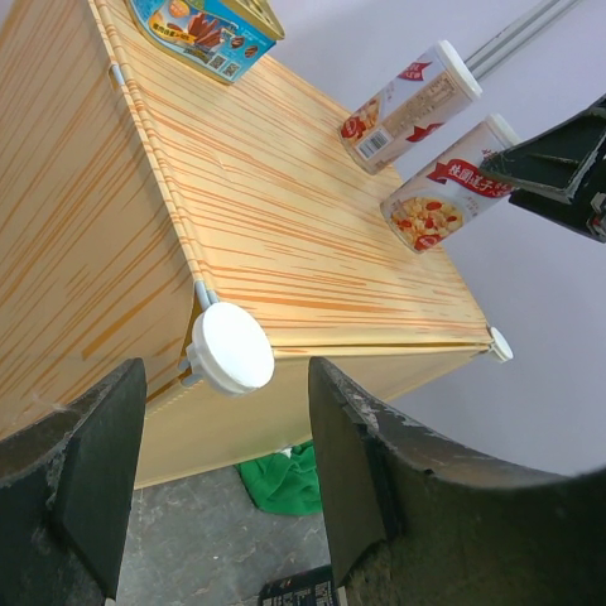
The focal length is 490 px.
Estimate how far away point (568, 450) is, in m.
0.713
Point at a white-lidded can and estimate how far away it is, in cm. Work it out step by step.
Pixel: (436, 87)
Edge pixels: (388, 83), (427, 135)
Apparent size = sqrt((427 - 388)^2 + (135 - 83)^2) = 65 px
Actual size: about 6.2 cm
Distance = focal length * actual size / apparent size = 490 * 6.2 / 65 = 46.7 cm
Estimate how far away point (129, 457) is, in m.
0.121
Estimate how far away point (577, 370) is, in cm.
71.4
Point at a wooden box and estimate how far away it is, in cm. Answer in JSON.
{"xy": [102, 179], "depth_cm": 24.7}
